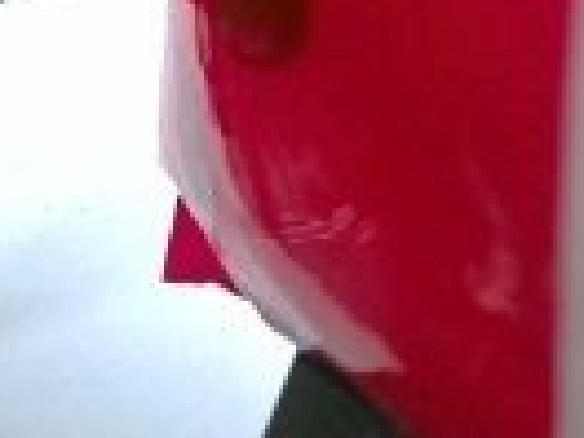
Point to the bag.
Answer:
(418,33)

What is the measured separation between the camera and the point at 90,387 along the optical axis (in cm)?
24.1

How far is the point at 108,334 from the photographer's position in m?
0.252

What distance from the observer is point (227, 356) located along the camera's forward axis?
0.238m

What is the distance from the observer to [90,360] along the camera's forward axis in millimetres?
248

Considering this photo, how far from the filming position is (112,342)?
0.821ft

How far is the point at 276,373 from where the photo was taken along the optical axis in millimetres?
231

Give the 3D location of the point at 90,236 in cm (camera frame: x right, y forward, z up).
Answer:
(-5.6, 28.2, -0.4)

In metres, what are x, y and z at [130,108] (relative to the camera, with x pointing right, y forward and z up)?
(-0.053, 0.328, 0.038)

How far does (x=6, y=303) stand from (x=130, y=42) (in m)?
0.128

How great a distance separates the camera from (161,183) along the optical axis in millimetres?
293

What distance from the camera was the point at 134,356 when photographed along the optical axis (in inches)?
9.65
